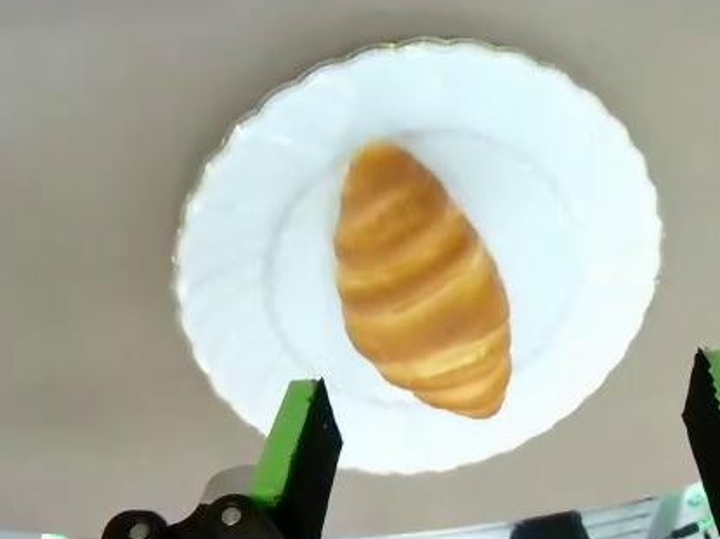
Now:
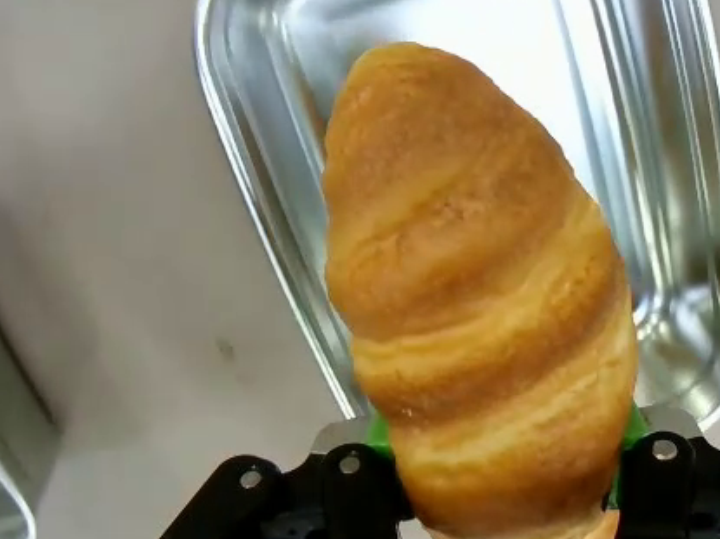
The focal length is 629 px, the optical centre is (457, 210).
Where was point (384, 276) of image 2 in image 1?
moved
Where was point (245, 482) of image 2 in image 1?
on the gripper
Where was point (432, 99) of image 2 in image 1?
moved
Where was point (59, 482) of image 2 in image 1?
out of view
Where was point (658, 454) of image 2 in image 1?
on the gripper
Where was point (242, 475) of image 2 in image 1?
on the gripper
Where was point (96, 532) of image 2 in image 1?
out of view
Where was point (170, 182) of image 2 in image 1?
out of view
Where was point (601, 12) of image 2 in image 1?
out of view
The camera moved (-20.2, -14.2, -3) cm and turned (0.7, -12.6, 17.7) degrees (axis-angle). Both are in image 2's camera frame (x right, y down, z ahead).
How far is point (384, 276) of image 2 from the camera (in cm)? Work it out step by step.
In image 1: it moved, so can't triangulate
Depth ≈ 10.0 cm
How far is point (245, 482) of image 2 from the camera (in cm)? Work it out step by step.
In image 1: it moves with the camera, so can't triangulate
Depth ≈ 10.0 cm
